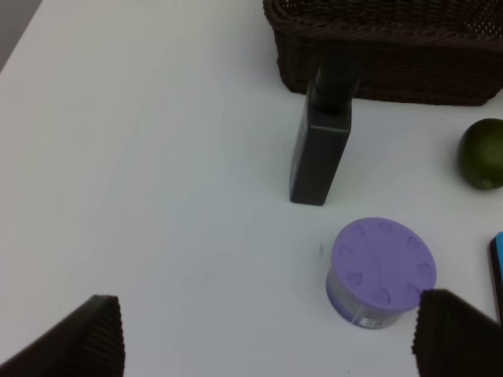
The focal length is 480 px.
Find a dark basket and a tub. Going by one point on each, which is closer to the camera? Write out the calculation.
Dark basket: pixel (377, 64), depth ≈ 47.4 cm
Tub: pixel (383, 271), depth ≈ 34.7 cm
Depths: 34.7 < 47.4
Closer: tub
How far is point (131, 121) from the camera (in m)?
0.489
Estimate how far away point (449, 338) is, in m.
0.104
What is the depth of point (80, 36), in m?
0.565
